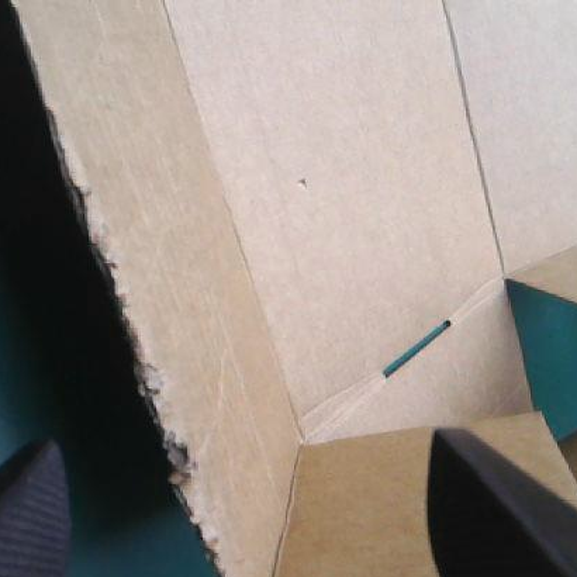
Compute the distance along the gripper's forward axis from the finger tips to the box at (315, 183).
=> 17.7 centimeters
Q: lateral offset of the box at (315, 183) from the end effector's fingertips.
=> right 3.1 centimeters
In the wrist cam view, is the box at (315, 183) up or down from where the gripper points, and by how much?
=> up 1.8 centimeters
